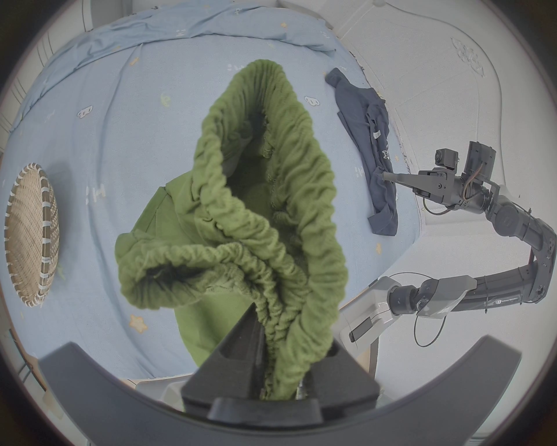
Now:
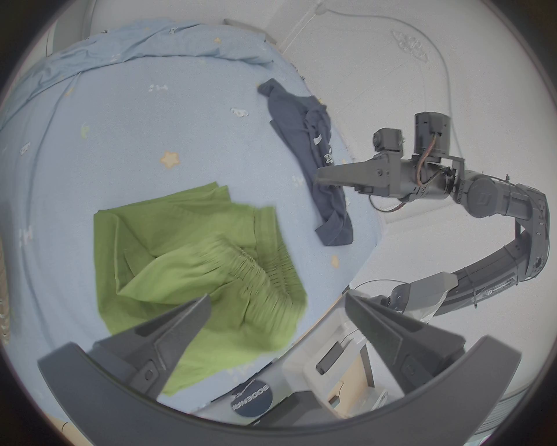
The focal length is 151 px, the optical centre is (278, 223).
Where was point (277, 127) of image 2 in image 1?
[343, 118]
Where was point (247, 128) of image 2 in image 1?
[319, 118]
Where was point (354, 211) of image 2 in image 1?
[401, 207]
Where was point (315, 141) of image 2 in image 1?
[374, 136]
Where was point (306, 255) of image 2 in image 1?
[358, 237]
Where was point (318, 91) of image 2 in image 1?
[376, 84]
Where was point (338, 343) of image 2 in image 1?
[369, 318]
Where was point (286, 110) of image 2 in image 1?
[351, 103]
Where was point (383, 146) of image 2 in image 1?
[442, 163]
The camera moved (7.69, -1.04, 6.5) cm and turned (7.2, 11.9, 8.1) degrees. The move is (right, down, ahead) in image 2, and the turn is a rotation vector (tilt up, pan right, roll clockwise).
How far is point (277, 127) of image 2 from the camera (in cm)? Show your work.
Match in image 1: (343, 118)
Lens distortion: too large to triangulate
Estimated depth ≈ 40.8 cm
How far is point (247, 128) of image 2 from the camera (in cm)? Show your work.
Match in image 1: (319, 118)
Lens distortion: too large to triangulate
Estimated depth ≈ 34.9 cm
